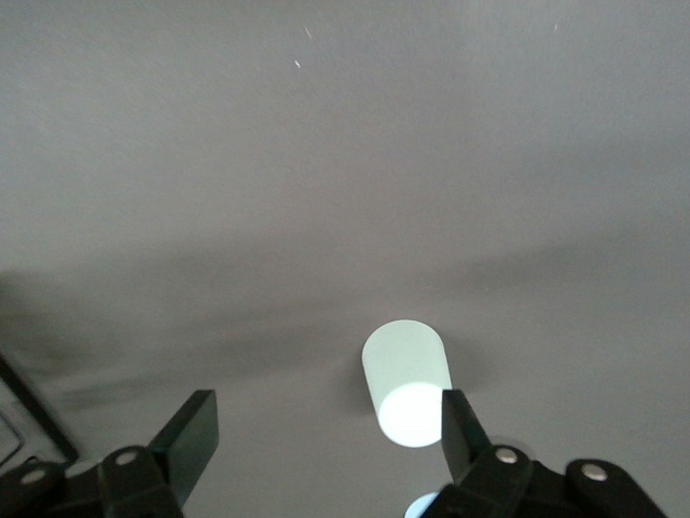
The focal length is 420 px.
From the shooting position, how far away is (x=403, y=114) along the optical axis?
30.7 centimetres

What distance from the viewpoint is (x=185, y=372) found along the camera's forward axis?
37.4 cm

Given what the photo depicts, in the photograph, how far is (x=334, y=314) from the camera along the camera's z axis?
14.15 inches

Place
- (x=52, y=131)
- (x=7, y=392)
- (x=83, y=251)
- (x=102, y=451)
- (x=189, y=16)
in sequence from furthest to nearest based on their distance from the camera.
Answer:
(x=102, y=451) → (x=7, y=392) → (x=83, y=251) → (x=52, y=131) → (x=189, y=16)

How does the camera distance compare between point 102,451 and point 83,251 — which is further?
point 102,451

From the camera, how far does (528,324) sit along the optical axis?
369 millimetres

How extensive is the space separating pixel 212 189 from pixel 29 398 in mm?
265

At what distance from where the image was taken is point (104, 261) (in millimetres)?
338

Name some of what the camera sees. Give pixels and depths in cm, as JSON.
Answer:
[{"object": "grey-green cup", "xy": [406, 380], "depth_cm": 29.3}]

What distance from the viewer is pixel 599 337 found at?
37.6 centimetres

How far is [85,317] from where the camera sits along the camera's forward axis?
0.354m

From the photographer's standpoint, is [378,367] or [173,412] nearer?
[378,367]

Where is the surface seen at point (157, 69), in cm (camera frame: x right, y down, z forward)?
(-13.4, -13.5, 29.2)

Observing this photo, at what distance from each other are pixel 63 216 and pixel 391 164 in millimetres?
260

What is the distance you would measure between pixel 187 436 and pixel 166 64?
0.868ft

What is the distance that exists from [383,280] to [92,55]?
0.269 m

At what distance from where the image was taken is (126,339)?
362 millimetres

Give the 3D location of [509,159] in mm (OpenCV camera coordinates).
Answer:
(124, -78, 320)
